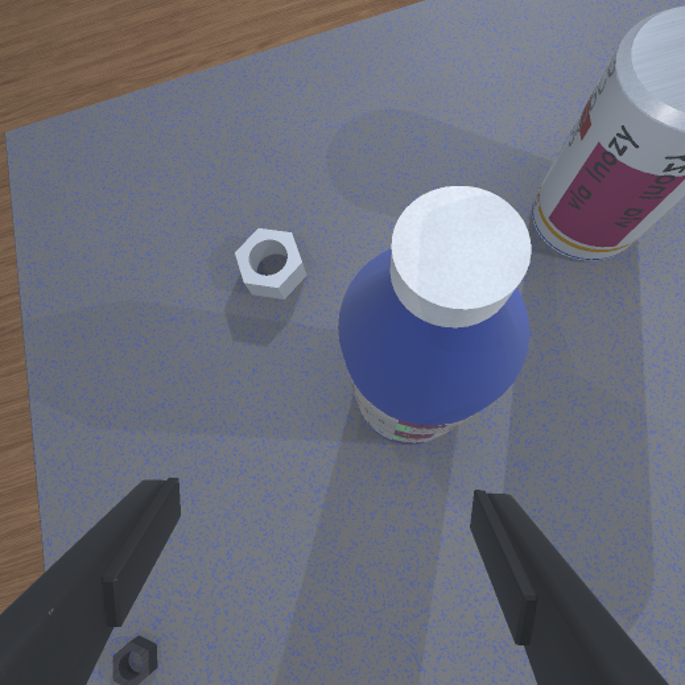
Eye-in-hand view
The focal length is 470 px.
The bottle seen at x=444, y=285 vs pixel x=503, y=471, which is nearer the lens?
The bottle seen at x=444, y=285.
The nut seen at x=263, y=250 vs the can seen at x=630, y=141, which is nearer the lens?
The can.
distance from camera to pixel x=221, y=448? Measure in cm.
28.3 cm.
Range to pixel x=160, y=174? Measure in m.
0.340 m.
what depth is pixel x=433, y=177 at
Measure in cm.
32.2 cm.
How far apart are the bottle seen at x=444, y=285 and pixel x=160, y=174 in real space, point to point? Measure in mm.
307 mm.
